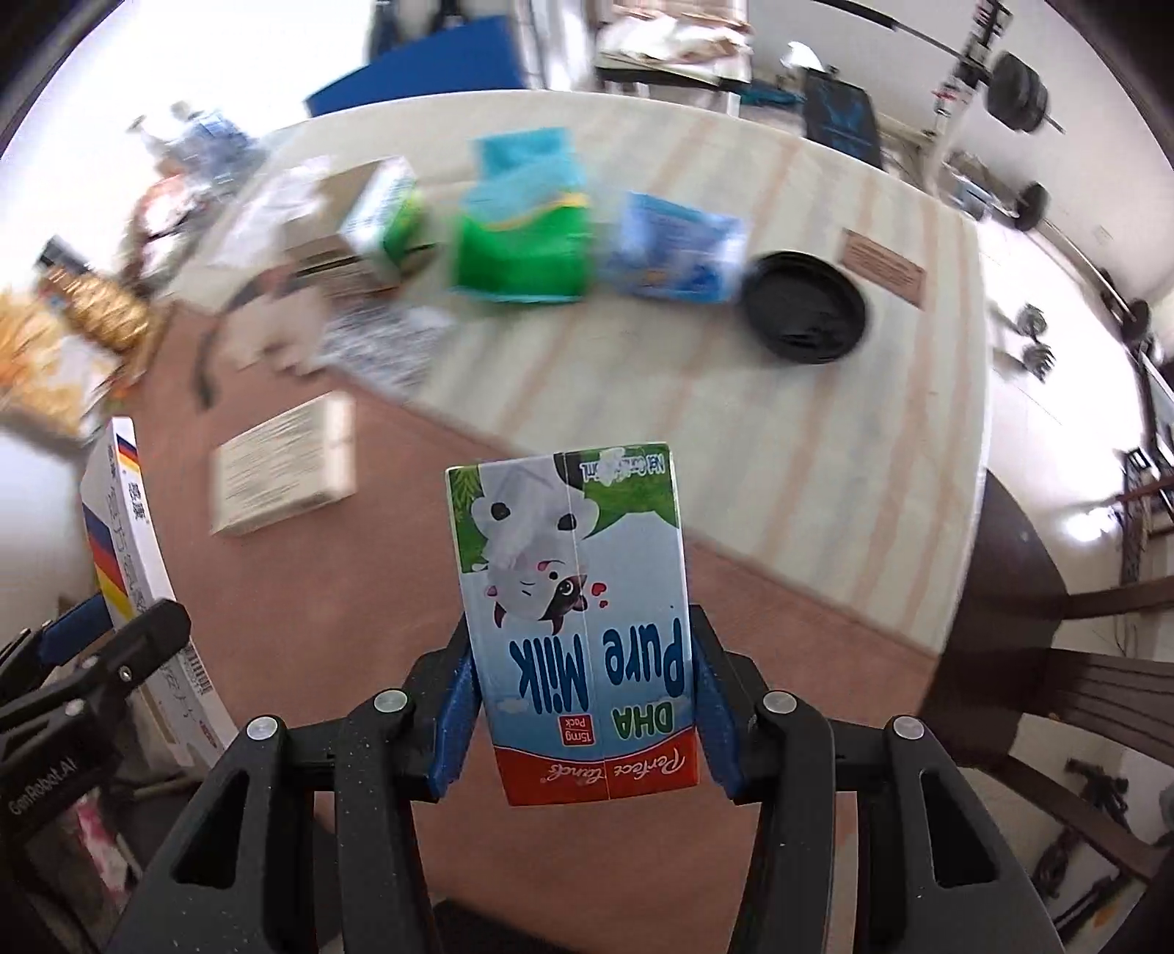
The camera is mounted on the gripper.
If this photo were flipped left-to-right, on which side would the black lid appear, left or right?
left

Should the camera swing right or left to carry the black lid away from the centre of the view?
left

